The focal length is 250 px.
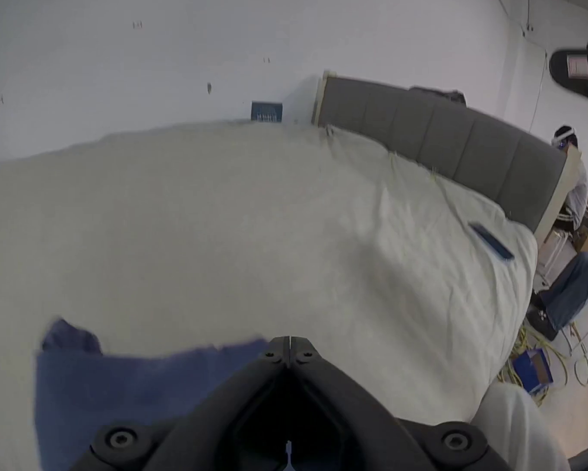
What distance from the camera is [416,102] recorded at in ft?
2.45

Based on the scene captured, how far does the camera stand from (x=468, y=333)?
0.26 metres

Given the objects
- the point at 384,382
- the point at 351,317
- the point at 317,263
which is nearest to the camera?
the point at 384,382

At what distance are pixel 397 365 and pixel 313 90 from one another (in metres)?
1.36

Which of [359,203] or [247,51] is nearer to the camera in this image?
[359,203]

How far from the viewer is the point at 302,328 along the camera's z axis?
0.810 feet

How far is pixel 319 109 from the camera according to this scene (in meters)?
1.19

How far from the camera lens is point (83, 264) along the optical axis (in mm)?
234

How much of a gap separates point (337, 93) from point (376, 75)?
0.60 meters

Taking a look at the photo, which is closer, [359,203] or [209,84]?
[359,203]

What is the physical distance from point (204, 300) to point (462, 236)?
54.4 centimetres

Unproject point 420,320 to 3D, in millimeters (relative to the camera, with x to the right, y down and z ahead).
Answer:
(162, 110, 276)

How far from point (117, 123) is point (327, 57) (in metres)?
1.12

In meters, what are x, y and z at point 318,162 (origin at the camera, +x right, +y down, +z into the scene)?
(0.070, -0.208, 0.677)

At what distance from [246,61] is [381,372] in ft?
4.01

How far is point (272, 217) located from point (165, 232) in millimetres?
173

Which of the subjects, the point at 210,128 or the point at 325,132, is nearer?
the point at 210,128

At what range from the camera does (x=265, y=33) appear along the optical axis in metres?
0.89

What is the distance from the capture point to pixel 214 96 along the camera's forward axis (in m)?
0.95

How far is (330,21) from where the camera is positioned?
0.99 m

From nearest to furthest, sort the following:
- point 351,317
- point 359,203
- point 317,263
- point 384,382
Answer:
point 384,382
point 351,317
point 317,263
point 359,203

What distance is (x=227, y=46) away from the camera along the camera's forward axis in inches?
33.20

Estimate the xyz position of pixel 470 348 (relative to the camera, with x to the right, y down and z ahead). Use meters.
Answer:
(0.231, 0.148, 0.243)
